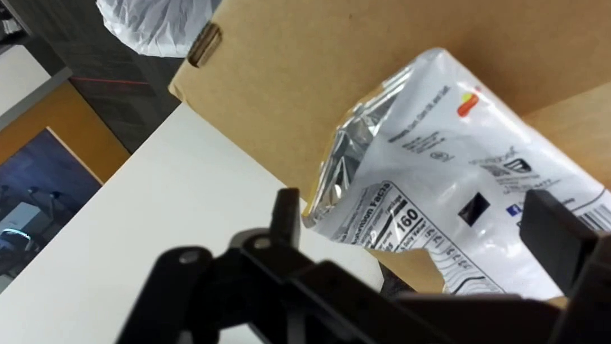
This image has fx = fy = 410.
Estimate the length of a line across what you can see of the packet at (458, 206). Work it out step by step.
Physical size ≈ 13.3 cm
Endpoints: (348, 115), (560, 291)
Size in pixels = √((560 − 348)² + (291 − 115)²) = 276 px
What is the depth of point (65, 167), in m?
2.826
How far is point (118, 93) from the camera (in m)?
2.355
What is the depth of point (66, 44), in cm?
219.3
